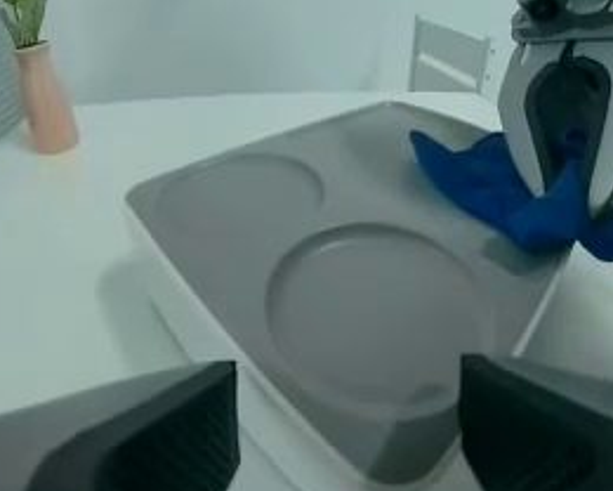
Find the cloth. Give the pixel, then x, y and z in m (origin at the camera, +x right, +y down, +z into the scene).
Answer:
(482, 180), at (0.099, -0.035, 0.184)

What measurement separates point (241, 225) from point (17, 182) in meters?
0.340

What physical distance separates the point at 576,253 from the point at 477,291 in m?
0.216

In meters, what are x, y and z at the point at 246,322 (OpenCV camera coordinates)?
(-0.021, 0.027, 0.126)

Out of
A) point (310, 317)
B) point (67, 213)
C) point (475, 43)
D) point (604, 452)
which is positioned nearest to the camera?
point (604, 452)

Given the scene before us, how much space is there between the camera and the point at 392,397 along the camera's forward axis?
0.108 meters

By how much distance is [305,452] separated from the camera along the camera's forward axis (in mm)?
114

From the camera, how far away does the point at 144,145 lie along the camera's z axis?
1.316ft

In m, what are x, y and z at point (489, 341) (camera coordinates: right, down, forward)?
(0.065, 0.037, 0.121)

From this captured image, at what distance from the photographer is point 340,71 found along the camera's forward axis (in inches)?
44.23

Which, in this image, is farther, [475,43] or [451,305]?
[475,43]

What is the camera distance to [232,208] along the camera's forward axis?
17.3 cm

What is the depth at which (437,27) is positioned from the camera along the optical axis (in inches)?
34.46

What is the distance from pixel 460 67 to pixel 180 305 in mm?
995

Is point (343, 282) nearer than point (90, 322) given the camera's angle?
Yes

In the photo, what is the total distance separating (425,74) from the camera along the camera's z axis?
1.021m

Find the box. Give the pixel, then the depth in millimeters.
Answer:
(340, 312), 131 millimeters

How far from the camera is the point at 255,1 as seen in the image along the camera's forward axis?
36.14 inches

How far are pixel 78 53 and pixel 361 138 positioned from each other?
1.124 meters
